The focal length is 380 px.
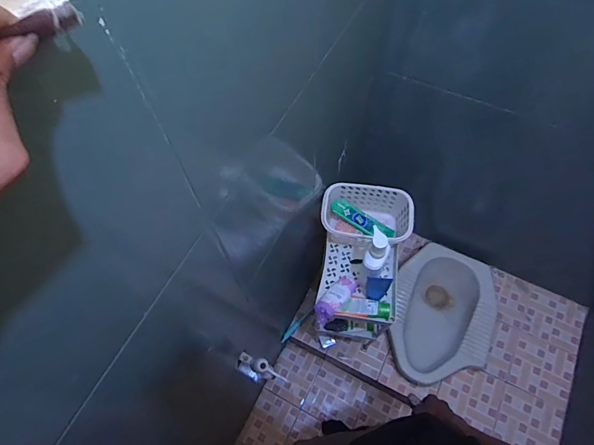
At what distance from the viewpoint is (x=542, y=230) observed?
1.410 meters

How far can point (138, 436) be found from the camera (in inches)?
44.11

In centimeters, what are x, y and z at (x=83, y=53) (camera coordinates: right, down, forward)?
(-12.9, -10.2, 23.1)

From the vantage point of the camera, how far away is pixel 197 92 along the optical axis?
1016 mm

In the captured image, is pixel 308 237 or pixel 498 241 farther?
pixel 498 241

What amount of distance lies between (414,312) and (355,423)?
1.589 ft

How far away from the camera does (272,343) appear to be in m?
1.574

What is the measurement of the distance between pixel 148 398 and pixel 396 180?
1.213 m

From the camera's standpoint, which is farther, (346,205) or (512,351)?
(512,351)

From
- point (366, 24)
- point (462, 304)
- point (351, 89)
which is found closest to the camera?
point (366, 24)

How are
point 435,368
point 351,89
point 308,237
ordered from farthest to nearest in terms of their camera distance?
1. point 435,368
2. point 308,237
3. point 351,89

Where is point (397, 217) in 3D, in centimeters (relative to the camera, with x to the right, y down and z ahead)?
(28.3, -1.5, 107.5)

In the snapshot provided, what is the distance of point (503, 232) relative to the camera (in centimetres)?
153.1

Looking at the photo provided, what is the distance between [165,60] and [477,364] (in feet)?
4.658

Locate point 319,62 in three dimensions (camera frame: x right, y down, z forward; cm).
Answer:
(6.0, -41.8, 100.3)

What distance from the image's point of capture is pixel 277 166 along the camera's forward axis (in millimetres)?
1117

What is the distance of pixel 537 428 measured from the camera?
4.352 feet

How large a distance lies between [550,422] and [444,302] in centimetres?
54.5

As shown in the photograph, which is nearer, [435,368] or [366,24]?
[366,24]

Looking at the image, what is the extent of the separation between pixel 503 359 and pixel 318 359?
0.688 meters

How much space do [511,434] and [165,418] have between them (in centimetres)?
118.3

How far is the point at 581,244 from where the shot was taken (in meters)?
1.336

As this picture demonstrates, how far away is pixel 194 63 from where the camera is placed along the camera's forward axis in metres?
0.985
